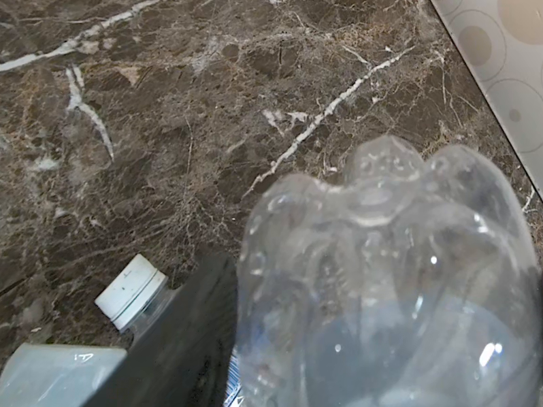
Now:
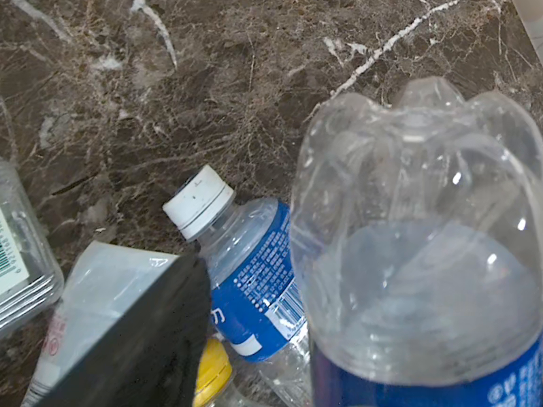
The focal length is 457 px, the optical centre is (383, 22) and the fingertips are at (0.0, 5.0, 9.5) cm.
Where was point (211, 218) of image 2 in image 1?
[142, 306]
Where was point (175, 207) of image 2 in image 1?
[106, 299]
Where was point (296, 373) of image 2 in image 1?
out of view
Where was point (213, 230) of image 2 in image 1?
[145, 317]
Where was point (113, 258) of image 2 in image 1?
[41, 359]
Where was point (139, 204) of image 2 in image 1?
[75, 299]
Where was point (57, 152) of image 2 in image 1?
out of view
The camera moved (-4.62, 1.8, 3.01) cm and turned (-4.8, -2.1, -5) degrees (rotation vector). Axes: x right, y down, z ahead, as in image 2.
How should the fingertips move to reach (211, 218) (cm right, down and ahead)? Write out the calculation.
Same point in image 1: (142, 306)
Lens distortion: small
Corrected for the turn = (142, 306) rotated by (4.8, 2.1, 5) degrees = (152, 231)
Disparity in x = 152 - 211 = -59 px
Pixels from centre = 152 - 383 = -231 px
Depth = (focal length × move right - pixels from centre × move ahead) / disparity = (457 × (-4.62) - (-231) × 3.01) / (-59) = (-2111.34 - (-695.31)) / (-59) = -1416.03 / (-59) = 24.0 cm
Right of the camera ≈ -9.0 cm
Down from the camera ≈ 9.7 cm
From the fingertips = (right, down, depth) - fingertips = (-9.0, 9.7, 24.0) - (0.0, 5.0, 9.5) = (-9.0, 4.7, 14.5) cm
If I closed now, would that point be between the fingertips? no
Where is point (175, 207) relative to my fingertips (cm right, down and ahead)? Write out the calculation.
Same point in image 1: (106, 299)
Lens distortion: small
Corrected for the turn = (106, 299) rotated by (4.8, 2.1, 5) degrees = (120, 222)
Disparity in x = 120 - 175 = -55 px
Pixels from centre = 120 - 383 = -263 px
Depth = (focal length × move right - pixels from centre × move ahead) / disparity = (457 × (-4.62) - (-263) × 3.01) / (-55) = (-2111.34 - (-791.63)) / (-55) = -1319.71 / (-55) = 24.0 cm
Right of the camera ≈ -10.9 cm
Down from the camera ≈ 9.1 cm
From the fingertips = (right, down, depth) - fingertips = (-10.9, 9.1, 24.0) - (0.0, 5.0, 9.5) = (-10.9, 4.1, 14.5) cm
If I closed now, would that point be between the fingertips? no
